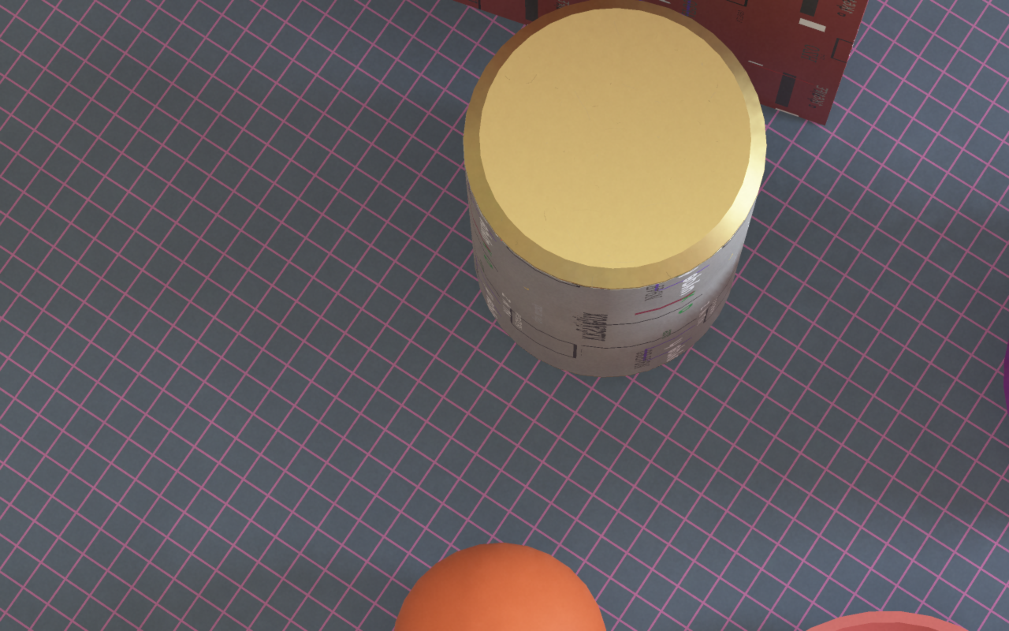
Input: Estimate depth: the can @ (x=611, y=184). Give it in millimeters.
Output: 642
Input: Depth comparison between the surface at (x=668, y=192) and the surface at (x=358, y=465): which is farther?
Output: surface at (x=358, y=465)
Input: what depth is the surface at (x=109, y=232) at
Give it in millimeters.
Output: 755
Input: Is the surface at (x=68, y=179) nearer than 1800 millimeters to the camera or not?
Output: yes
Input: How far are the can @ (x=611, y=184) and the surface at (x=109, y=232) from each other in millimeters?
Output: 179
